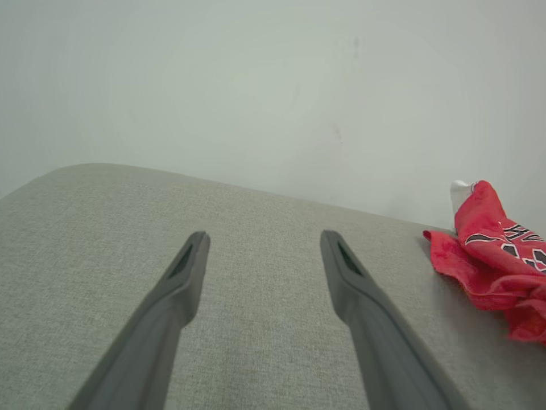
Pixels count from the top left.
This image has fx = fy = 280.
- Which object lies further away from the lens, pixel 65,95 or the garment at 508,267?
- Pixel 65,95
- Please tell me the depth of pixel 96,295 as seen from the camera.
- 20.0 cm
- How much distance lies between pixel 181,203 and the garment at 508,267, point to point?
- 36.0 cm
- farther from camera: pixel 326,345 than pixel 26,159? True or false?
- False
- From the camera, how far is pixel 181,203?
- 34.1 cm
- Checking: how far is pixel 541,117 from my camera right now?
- 59.1 cm
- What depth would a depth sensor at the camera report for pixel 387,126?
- 59.4 cm
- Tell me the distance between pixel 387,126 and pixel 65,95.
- 67.0 cm
